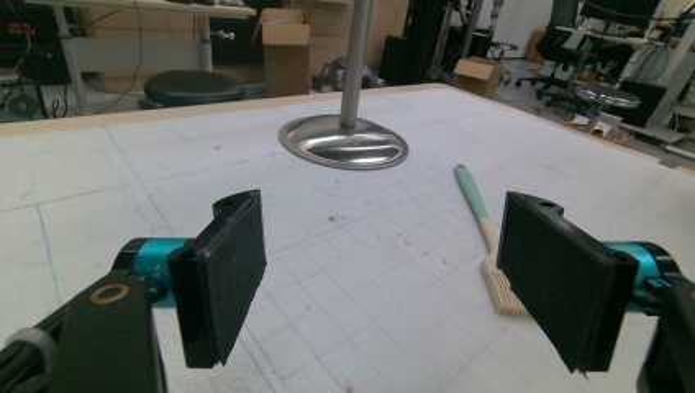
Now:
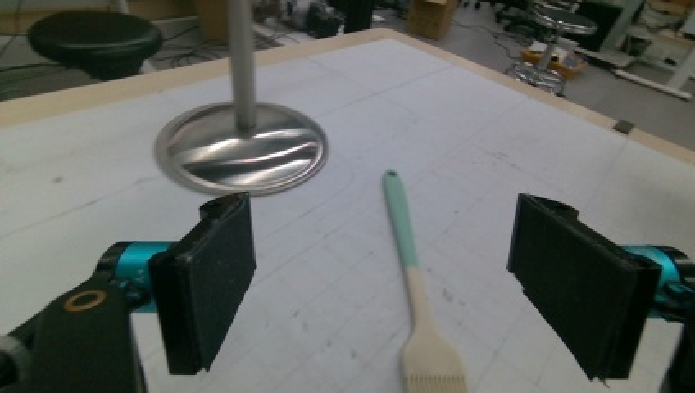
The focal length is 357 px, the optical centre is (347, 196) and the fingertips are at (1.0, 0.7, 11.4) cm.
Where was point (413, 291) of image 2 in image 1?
[487, 233]
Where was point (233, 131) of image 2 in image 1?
[338, 129]
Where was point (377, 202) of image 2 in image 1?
[452, 182]
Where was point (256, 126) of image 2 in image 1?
[355, 128]
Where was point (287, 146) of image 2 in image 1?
[377, 144]
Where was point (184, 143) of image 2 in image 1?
[302, 133]
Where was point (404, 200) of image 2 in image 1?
[473, 183]
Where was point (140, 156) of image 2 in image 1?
[270, 140]
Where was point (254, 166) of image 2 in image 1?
[354, 152]
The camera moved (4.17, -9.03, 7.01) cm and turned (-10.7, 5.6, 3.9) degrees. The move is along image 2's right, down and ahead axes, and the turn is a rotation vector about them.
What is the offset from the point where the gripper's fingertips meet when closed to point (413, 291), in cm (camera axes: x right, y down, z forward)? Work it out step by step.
In image 1: (487, 233)
Lens distortion: small
Corrected for the turn = (487, 233) rotated by (10.7, -5.6, -3.9) degrees = (448, 158)
Parallax in y = 158 - 291 = -133 px
Pixels from centre = 158 - 196 = -38 px
Depth = (focal length · move down - pixels from centre · move ahead) / parallax = (357 · (-9.03) - (-38) · 7.01) / (-133) = (-3223.71 - (-266.38)) / (-133) = -2957.33 / (-133) = 22.2 cm
Right of the camera = (x - centre x) · depth / focal length = (413 - 347) · 22.2 / 357 = 4.1 cm
Down from the camera = (y - centre y) · depth / focal length = (291 - 196) · 22.2 / 357 = 5.9 cm
Offset = (right, down, depth) - fingertips = (4.1, 5.9, 22.2) - (1.0, 0.7, 11.4) = (3.1, 5.2, 10.8) cm
Is that point where the fingertips would close? no
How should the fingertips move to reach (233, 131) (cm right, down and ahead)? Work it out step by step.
In image 1: (338, 129)
Lens distortion: small
Corrected for the turn = (338, 129) rotated by (10.7, -5.6, -3.9) degrees = (294, 58)
Parallax in y = 58 - 131 = -73 px
Pixels from centre = 58 - 196 = -138 px
Depth = (focal length · move down - pixels from centre · move ahead) / parallax = (357 · (-9.03) - (-138) · 7.01) / (-73) = (-3223.71 - (-967.38)) / (-73) = -2256.33 / (-73) = 30.9 cm
Right of the camera = (x - centre x) · depth / focal length = (233 - 347) · 30.9 / 357 = -9.9 cm
Down from the camera = (y - centre y) · depth / focal length = (131 - 196) · 30.9 / 357 = -5.6 cm
Offset = (right, down, depth) - fingertips = (-9.9, -5.6, 30.9) - (1.0, 0.7, 11.4) = (-10.9, -6.3, 19.5) cm
Is that point where the fingertips would close? no
